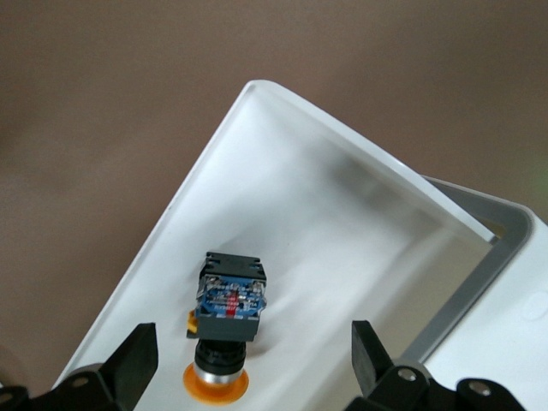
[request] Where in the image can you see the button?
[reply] (223, 342)
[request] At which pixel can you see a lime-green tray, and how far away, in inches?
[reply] not visible
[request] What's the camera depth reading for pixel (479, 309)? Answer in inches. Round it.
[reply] 6
